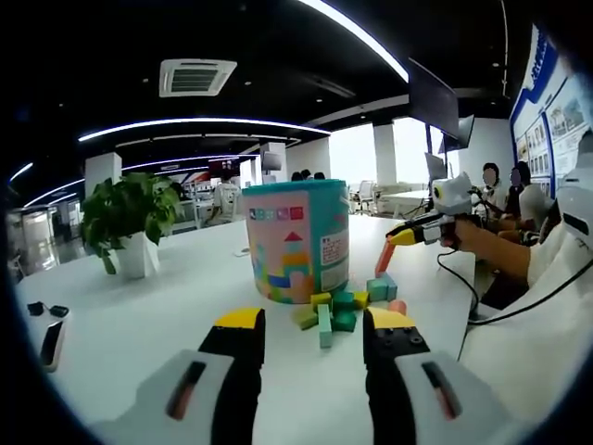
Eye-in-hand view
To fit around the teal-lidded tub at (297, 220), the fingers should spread 169 mm.
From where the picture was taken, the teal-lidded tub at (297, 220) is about 287 mm away.
